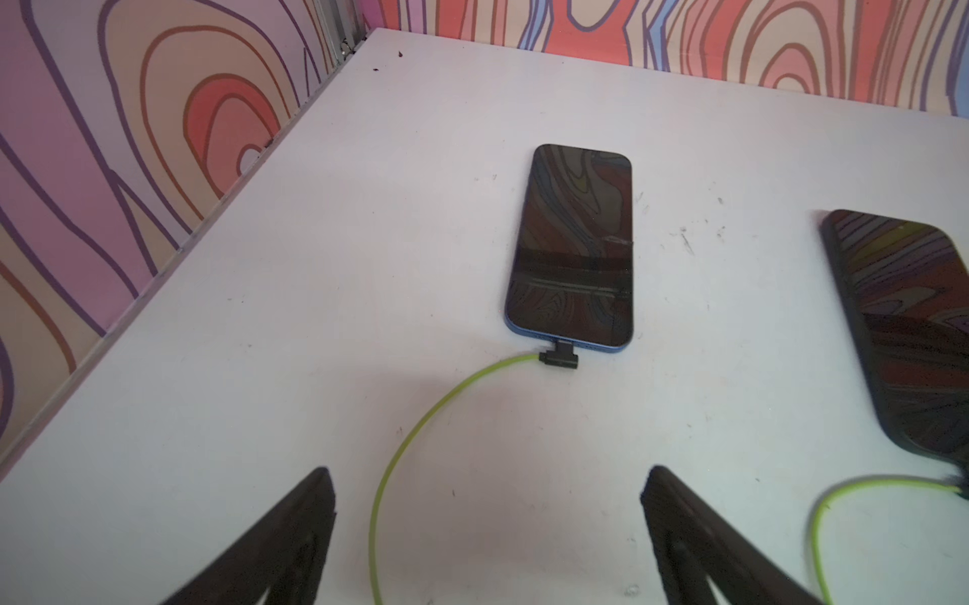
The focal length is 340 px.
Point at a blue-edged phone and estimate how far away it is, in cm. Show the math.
Pixel: (570, 288)
Endpoints: (518, 237), (632, 255)
Apparent size = sqrt((632 - 518)^2 + (255 - 237)^2) = 115 px
Actual size: about 7.0 cm
Distance = focal length * actual size / apparent size = 340 * 7.0 / 115 = 20.7 cm
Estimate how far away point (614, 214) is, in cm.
22.2
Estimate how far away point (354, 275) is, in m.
0.205
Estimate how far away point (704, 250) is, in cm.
22.1
